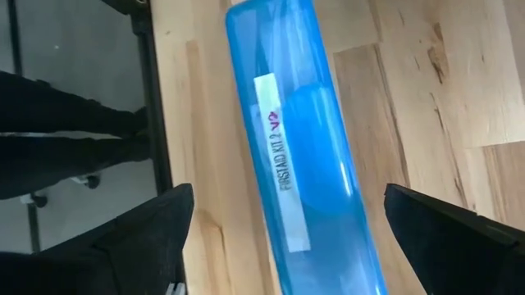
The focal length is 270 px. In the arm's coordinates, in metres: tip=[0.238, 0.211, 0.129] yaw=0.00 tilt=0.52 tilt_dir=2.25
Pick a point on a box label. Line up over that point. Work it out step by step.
Box label: pixel (283, 173)
Spot straight below the gripper: (293, 193)
Error right in the picture ≈ -0.004 m
Error up in the picture ≈ 0.009 m
Picture right, in the arm's axes = (cos(yaw), sin(yaw)) = (cos(0.00), sin(0.00)) = (1.000, 0.000)
Picture up, in the arm's axes = (-sin(yaw), cos(yaw)) = (0.000, 1.000)
Move = error right * picture right + error up * picture up = -0.004 * (1.000, 0.000) + 0.009 * (0.000, 1.000) = (-0.004, 0.009) m
New position = tip + move = (0.238, 0.211) + (-0.004, 0.009) = (0.234, 0.220) m
Length of the move = sqrt((-0.004)^2 + 0.009^2) = 0.010 m
Lined up already (within 0.02 m)? 0.010 < 0.02, so yes
